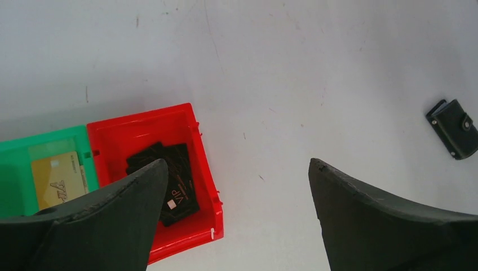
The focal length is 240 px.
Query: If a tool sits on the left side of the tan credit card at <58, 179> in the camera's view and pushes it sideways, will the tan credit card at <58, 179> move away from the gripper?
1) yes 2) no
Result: 2)
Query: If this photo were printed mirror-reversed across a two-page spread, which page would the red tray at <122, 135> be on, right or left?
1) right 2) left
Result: 1)
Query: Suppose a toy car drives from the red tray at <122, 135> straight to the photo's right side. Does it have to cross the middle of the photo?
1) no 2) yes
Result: 2)
